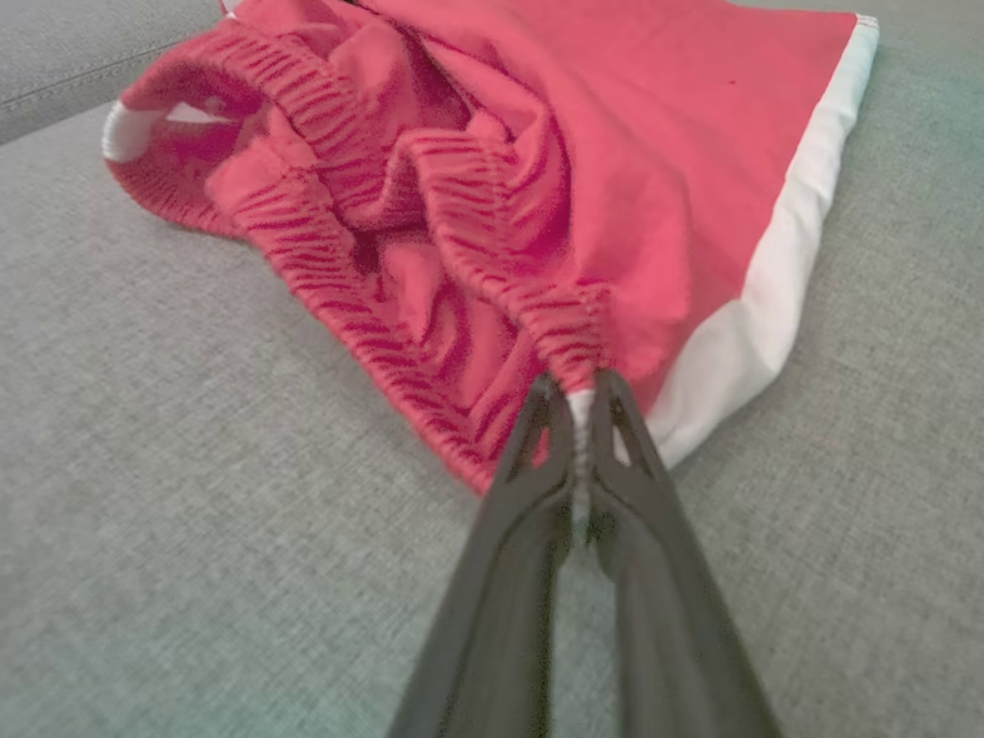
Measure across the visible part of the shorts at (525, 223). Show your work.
Physical size ≈ 17.9 cm
Endpoints: (104, 135), (806, 282)
Size in the image = √((806 − 104)² + (282 − 135)²) = 717 px
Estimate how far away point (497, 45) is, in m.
0.16
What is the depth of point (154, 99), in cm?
14.6
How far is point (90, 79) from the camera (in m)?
0.39
